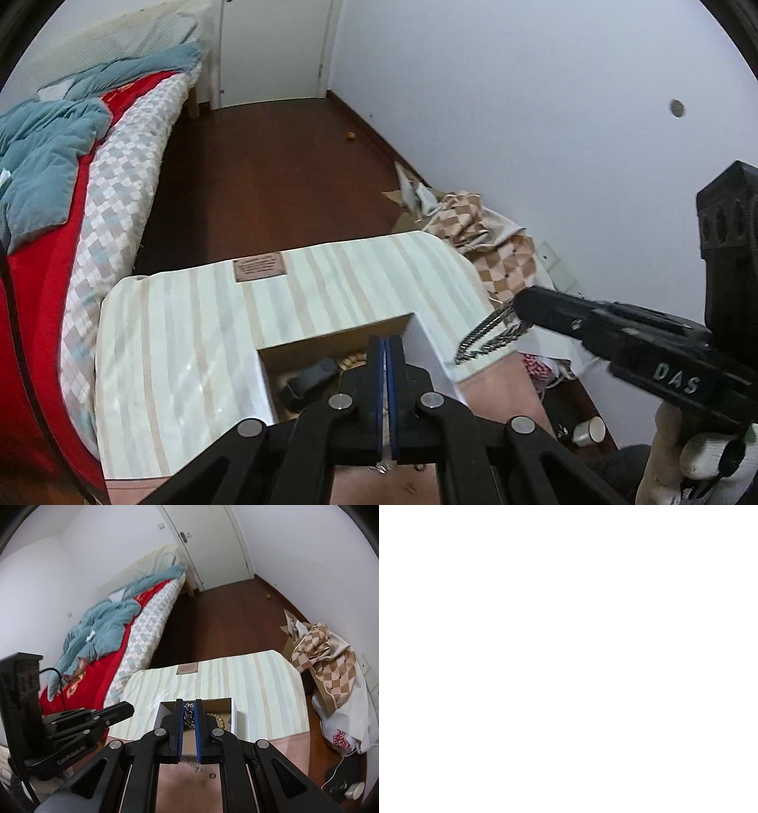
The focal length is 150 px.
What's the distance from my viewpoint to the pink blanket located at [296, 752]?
That's 20.0cm.
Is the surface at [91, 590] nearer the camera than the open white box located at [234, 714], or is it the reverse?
The open white box located at [234, 714] is closer to the camera.
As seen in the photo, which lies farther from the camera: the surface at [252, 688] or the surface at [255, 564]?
The surface at [255, 564] is further away.
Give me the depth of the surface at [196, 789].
I'd estimate 23.4cm.
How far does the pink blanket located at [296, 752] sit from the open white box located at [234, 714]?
~17.4cm
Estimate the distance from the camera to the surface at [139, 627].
Around 81.3cm.
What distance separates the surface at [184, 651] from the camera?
It's about 129.3cm away.
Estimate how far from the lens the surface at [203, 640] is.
Close to 129.2cm.
